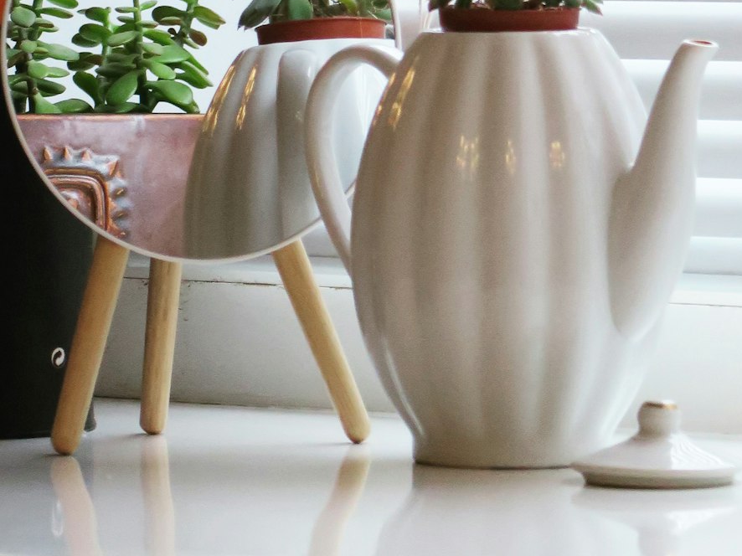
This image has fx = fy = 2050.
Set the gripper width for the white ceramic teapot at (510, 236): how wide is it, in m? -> 0.199
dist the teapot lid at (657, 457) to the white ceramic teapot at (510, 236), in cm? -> 12.1
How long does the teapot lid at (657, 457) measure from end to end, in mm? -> 77
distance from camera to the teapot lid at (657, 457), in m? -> 0.934
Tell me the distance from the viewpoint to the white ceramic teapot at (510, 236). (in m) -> 0.935
